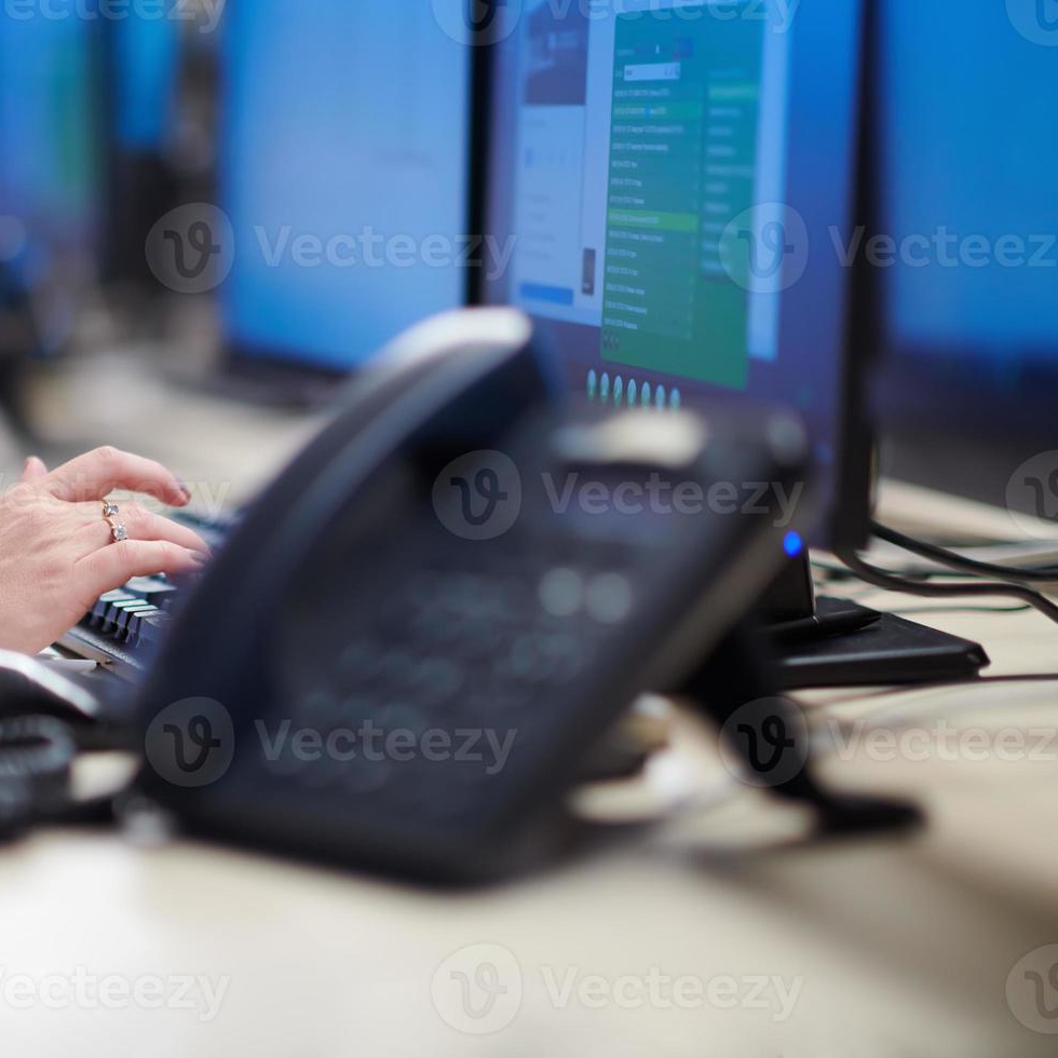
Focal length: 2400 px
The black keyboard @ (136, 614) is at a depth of 107 centimetres.
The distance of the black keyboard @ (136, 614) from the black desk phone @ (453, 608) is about 30 centimetres.
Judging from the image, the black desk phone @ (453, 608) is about 24 centimetres long.
